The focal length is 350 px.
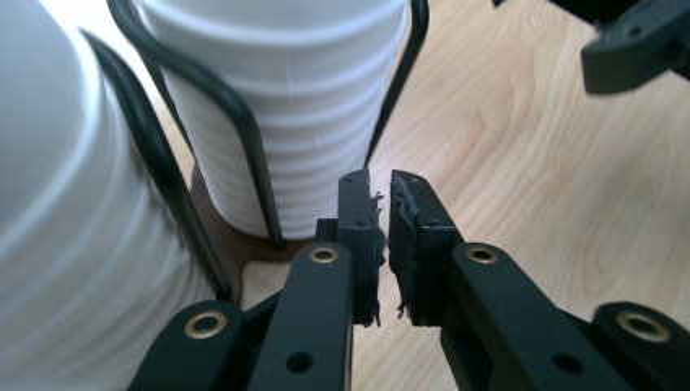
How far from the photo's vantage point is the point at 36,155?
0.182ft

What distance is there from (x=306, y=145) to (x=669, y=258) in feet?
0.88

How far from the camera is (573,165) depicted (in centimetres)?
26.9

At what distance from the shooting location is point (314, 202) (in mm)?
168

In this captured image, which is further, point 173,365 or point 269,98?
point 269,98

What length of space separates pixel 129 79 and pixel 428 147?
0.21m

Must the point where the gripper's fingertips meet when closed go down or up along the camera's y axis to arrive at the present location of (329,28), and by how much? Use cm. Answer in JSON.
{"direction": "up", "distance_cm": 4.5}

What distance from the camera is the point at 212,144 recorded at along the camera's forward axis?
0.427ft

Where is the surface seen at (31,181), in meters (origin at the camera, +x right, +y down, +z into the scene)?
(-0.050, -0.002, 0.055)

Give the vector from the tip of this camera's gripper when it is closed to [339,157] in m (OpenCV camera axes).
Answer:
(-0.012, -0.018, 0.034)

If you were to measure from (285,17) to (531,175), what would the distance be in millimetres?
232

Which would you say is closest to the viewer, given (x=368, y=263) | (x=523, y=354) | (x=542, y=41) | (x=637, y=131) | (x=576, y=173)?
(x=523, y=354)

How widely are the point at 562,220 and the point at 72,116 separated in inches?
10.63

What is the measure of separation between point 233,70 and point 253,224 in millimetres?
100

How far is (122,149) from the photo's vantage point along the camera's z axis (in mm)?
80

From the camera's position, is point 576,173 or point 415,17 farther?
point 576,173

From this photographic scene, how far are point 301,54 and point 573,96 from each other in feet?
1.00

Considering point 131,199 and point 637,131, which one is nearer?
point 131,199

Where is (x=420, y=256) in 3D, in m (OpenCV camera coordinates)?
(0.016, 0.013, 0.075)

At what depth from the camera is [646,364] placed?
0.154ft

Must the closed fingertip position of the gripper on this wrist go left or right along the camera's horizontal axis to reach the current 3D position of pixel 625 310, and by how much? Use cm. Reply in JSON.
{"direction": "right", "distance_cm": 3.5}

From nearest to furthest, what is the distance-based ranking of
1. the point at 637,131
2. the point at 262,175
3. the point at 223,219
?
1. the point at 262,175
2. the point at 223,219
3. the point at 637,131

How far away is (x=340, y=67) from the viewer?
0.10 m

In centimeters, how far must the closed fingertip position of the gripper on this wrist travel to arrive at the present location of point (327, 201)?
6.6

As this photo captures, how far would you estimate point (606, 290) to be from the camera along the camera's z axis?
8.72 inches

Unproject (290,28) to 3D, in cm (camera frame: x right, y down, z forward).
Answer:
(-1.4, -4.1, 8.7)

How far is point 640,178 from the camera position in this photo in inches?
10.71
